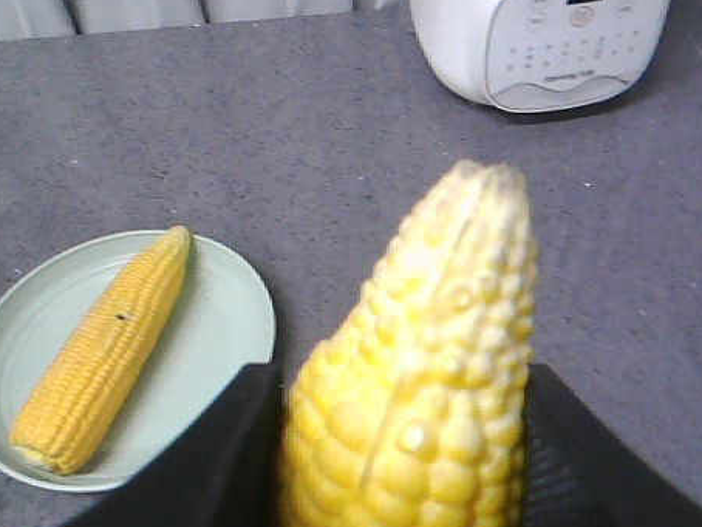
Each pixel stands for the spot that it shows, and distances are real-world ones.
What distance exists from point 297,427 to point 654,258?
52.5 centimetres

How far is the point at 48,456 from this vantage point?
0.465 meters

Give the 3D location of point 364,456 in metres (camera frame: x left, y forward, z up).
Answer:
(-0.002, 0.100, -0.025)

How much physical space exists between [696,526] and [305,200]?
565 mm

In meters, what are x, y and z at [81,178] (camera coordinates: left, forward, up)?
(0.226, 0.661, 0.072)

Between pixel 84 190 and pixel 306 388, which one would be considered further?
pixel 84 190

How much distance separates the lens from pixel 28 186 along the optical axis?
2.163ft

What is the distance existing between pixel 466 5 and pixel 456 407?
21.66 inches

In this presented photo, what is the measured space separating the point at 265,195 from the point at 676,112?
375 millimetres

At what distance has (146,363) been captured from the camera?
526 millimetres

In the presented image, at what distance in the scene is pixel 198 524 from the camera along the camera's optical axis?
0.247ft

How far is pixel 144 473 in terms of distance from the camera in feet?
0.283

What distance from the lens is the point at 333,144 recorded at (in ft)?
2.202

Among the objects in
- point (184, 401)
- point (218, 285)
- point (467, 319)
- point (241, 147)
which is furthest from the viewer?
point (241, 147)

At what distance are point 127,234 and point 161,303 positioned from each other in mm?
86

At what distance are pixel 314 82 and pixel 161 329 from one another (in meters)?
0.303

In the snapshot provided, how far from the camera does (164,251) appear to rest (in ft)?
1.790

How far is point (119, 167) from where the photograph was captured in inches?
26.30

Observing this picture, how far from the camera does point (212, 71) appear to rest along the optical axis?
0.744m

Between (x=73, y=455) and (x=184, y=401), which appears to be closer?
(x=73, y=455)

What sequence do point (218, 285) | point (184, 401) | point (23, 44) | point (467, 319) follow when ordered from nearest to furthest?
1. point (467, 319)
2. point (184, 401)
3. point (218, 285)
4. point (23, 44)

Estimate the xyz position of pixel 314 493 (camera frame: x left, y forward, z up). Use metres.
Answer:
(0.005, 0.103, -0.030)

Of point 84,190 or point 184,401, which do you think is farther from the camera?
point 84,190
